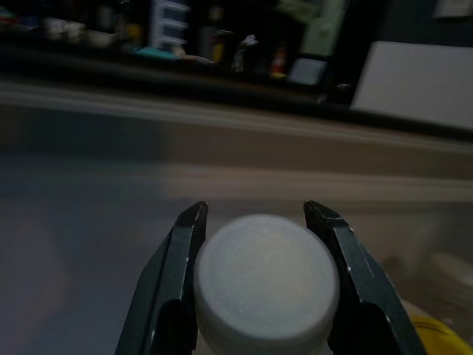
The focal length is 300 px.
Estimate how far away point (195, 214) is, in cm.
9.3
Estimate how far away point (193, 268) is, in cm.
7.5
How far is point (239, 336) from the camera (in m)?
0.06
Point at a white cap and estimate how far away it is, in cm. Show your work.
Pixel: (267, 276)
Edges: (194, 284), (338, 284)
Span in pixels = 338 - 194 = 144 px
Real span ≈ 3.4 cm
Distance = focal length · real span / span in pixels = 300 · 3.4 / 144 = 7.1 cm
